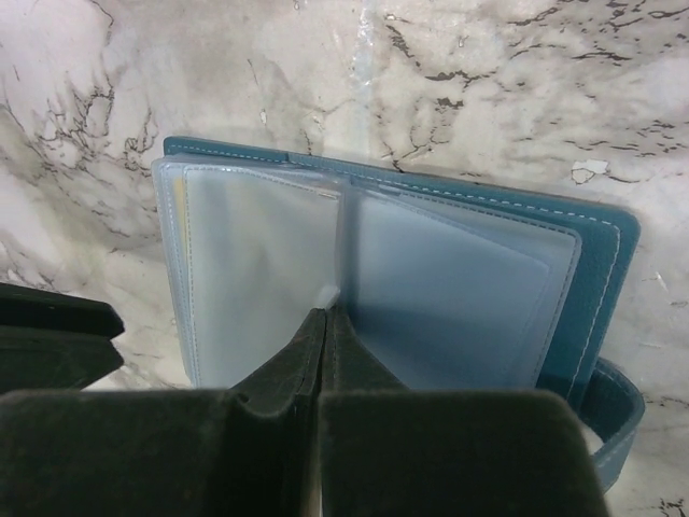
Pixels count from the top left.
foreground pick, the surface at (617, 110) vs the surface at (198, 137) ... The surface at (617, 110)
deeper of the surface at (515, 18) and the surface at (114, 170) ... The surface at (114, 170)
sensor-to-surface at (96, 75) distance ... 179 mm
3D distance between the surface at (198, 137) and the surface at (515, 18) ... 116 mm
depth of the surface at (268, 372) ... 89 mm
